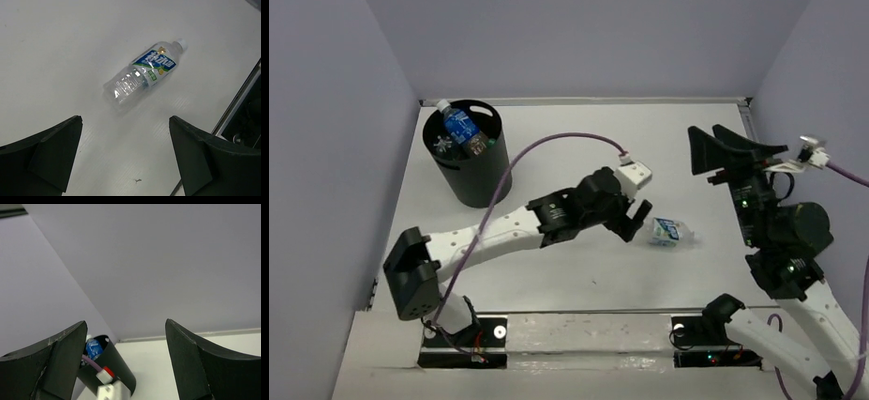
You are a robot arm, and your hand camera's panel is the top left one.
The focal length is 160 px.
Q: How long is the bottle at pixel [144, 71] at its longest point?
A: 20.4 cm.
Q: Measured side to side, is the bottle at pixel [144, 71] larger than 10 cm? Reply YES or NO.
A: NO.
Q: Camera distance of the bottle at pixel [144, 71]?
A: 29.3 cm.
